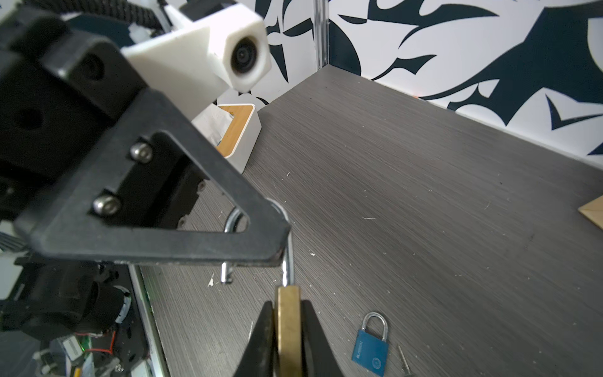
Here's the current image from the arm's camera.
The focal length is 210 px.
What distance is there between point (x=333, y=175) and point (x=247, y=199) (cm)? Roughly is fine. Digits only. 38
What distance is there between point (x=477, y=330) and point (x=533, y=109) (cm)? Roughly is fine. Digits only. 42
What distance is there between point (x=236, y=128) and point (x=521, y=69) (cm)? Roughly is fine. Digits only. 57
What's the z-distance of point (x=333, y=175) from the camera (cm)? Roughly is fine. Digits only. 44
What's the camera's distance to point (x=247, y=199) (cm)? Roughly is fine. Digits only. 8
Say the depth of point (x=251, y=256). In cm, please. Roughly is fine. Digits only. 8
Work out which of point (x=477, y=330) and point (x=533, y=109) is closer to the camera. point (x=477, y=330)
